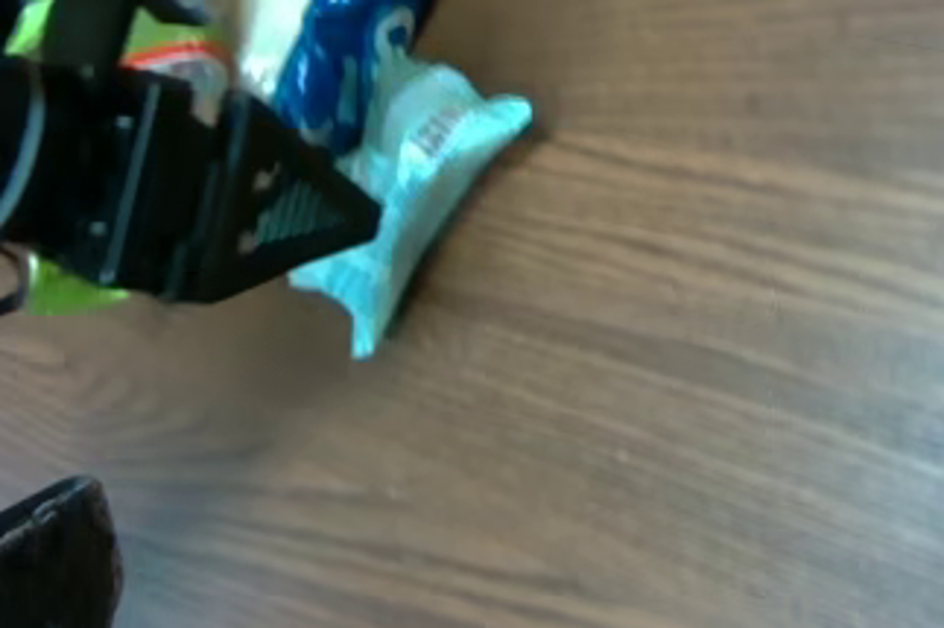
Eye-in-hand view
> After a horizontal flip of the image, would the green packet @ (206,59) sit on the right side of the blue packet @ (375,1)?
Yes
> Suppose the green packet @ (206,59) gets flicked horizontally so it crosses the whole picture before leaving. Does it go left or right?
Right
